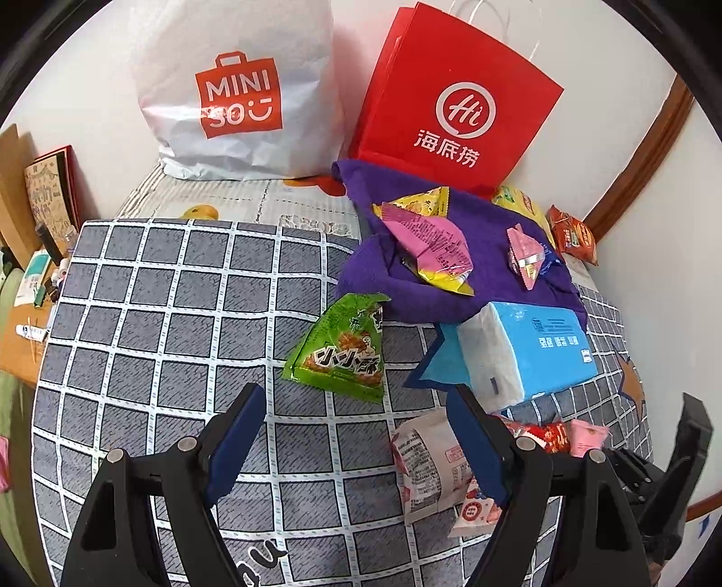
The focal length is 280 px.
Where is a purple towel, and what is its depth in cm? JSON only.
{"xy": [488, 271], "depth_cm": 31.8}
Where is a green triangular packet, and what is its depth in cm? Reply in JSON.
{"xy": [345, 350], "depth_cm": 18.0}
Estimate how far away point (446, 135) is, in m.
0.298
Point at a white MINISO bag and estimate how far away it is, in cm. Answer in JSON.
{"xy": [239, 90], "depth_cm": 19.5}
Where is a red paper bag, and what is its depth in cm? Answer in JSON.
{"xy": [456, 109], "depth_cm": 26.4}
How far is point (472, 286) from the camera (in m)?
0.289
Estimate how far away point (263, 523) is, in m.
0.125
